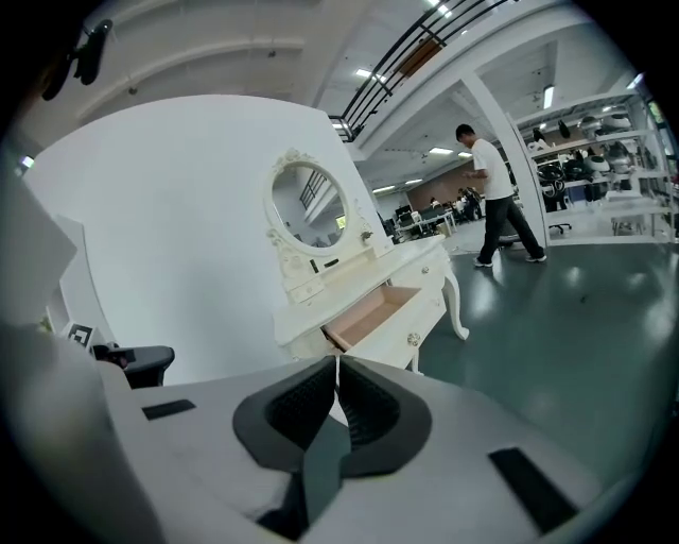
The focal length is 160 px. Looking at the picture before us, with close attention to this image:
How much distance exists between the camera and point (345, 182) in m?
0.996

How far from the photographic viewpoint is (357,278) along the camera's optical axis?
74.4 cm

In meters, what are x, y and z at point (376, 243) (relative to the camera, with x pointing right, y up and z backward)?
(0.219, 0.199, -0.962)

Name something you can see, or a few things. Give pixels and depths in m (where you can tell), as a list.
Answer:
- oval mirror [309,207]
- person [494,196]
- open drawer [371,313]: 0.660 m

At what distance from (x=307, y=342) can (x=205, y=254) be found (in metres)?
0.715

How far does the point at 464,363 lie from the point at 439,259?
2.211 feet

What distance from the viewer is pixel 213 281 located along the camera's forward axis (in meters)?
0.716

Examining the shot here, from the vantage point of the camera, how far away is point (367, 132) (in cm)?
243.1

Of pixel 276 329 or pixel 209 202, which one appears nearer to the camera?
pixel 276 329

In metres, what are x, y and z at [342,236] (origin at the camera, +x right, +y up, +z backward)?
(0.010, 0.250, -0.991)

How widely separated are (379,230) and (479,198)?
19.459ft

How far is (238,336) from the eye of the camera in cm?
75.6

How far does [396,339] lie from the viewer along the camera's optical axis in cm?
35.5

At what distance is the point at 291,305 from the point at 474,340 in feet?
4.021

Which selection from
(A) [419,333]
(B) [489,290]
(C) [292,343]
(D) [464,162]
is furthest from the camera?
(D) [464,162]

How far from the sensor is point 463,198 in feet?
14.825

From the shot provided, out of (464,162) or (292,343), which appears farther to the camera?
(464,162)

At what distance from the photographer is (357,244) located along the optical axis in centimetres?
103.0
